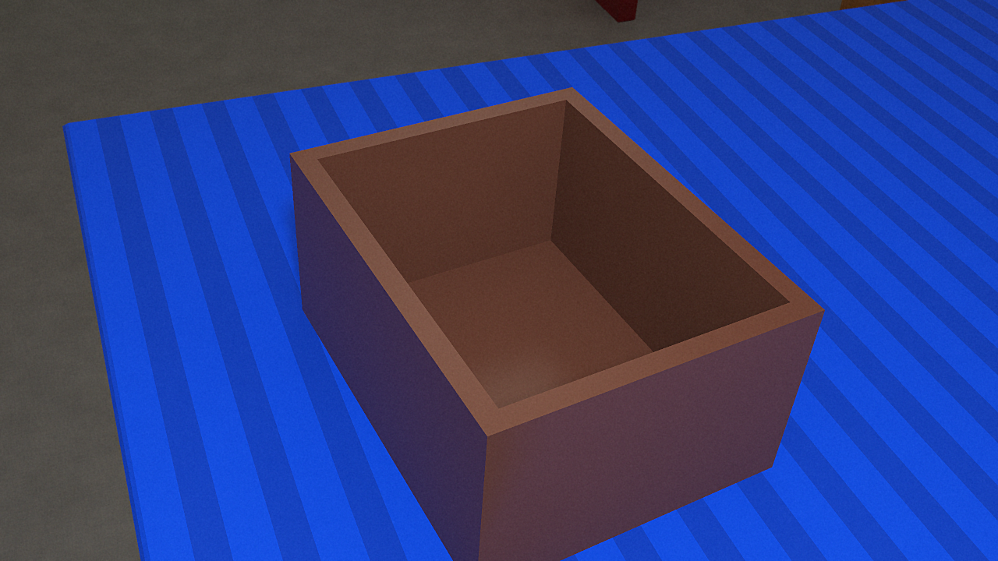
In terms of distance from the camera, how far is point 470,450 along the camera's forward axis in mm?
198

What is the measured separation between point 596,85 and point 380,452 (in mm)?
188

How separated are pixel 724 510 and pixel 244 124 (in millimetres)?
204

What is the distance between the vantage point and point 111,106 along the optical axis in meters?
1.888

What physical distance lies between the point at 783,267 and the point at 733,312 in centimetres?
7.8

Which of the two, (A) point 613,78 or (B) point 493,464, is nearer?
(B) point 493,464

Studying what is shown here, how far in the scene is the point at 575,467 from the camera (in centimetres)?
20.9

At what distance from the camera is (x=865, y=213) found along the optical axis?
33.4cm

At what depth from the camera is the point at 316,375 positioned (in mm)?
266

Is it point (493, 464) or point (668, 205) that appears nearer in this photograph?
point (493, 464)

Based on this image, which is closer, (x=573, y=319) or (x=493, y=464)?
(x=493, y=464)

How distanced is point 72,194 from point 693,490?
1622 mm

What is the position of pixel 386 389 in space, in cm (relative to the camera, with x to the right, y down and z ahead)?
(-2.5, 2.4, 23.6)

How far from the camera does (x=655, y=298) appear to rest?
26.7 cm

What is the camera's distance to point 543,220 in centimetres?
30.3

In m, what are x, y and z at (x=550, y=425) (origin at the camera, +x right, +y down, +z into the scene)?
(0.010, 0.027, 0.196)

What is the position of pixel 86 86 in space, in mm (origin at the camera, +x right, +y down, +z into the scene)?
(-748, -353, 1936)

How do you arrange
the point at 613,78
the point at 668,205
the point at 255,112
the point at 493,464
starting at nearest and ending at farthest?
the point at 493,464, the point at 668,205, the point at 255,112, the point at 613,78

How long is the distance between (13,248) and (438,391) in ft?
5.056

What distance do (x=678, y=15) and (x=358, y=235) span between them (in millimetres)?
2183

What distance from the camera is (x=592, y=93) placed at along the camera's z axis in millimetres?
382

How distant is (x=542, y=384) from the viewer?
264mm

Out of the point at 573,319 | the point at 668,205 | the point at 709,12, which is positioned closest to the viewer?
the point at 668,205
